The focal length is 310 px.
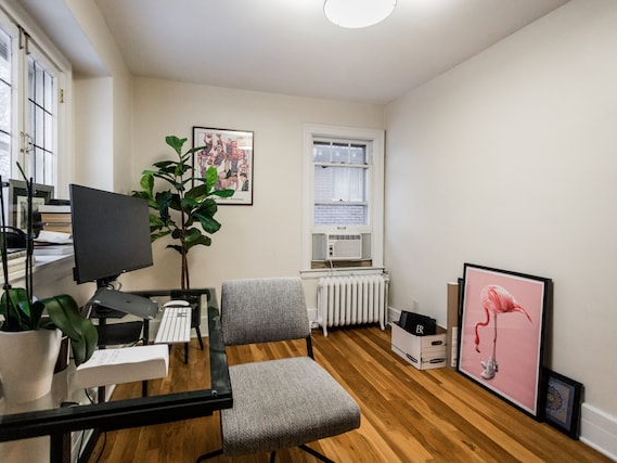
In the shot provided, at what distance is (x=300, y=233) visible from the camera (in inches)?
137

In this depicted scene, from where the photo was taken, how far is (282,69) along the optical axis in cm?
278

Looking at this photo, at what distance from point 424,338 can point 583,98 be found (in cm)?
194

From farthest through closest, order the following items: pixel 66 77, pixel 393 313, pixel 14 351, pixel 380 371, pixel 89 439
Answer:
1. pixel 393 313
2. pixel 380 371
3. pixel 66 77
4. pixel 89 439
5. pixel 14 351

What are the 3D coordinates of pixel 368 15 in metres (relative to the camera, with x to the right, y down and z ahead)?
(0.32, -1.18, 1.70)

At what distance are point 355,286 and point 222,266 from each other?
1.45m

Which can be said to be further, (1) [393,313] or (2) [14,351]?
(1) [393,313]

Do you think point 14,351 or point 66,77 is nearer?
point 14,351

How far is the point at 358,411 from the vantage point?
127 cm

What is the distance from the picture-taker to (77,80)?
2.18 metres

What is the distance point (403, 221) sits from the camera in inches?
135

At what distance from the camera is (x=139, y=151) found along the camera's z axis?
294cm

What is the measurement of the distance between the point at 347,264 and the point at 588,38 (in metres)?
2.63

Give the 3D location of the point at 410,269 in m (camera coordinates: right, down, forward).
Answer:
(1.08, 0.41, 3.34)

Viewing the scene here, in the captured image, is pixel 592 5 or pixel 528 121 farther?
pixel 528 121

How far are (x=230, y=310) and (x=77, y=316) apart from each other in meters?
0.87

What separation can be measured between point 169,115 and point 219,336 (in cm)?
261

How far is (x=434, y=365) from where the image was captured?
2.64m

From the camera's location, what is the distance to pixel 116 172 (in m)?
2.34

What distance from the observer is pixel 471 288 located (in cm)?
251

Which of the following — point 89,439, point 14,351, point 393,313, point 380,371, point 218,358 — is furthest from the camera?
point 393,313

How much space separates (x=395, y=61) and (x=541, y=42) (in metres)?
1.00

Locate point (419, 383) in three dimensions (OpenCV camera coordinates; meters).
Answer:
(0.84, 1.16, 2.39)
